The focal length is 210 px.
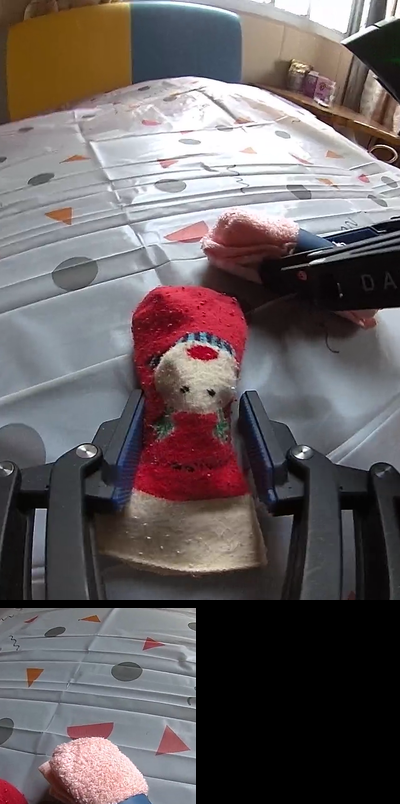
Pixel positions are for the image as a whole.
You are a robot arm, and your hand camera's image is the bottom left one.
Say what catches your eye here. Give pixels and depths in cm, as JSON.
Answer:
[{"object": "rolled pink washcloth", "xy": [106, 787], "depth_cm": 9.8}]

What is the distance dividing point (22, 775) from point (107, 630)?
0.677ft

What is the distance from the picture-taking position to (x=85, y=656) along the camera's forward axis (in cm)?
23.4

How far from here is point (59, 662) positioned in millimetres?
235

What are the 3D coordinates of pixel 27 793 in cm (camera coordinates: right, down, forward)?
(-5.4, 6.2, 14.0)

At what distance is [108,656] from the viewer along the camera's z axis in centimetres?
22.8

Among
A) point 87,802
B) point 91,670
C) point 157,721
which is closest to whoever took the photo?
point 87,802

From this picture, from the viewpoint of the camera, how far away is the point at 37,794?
138 mm

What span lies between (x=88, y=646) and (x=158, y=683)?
4.02 inches

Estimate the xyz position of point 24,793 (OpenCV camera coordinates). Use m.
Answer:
(-0.056, 0.061, 0.140)

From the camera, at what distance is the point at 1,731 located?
18.4 centimetres

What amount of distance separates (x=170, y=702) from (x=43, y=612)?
0.31 metres

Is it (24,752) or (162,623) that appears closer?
(24,752)

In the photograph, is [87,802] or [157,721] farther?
[157,721]

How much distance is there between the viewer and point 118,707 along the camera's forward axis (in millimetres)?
178

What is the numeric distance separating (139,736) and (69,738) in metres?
0.06

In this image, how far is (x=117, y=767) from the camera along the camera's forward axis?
106 mm

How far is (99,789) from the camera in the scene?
0.10 metres
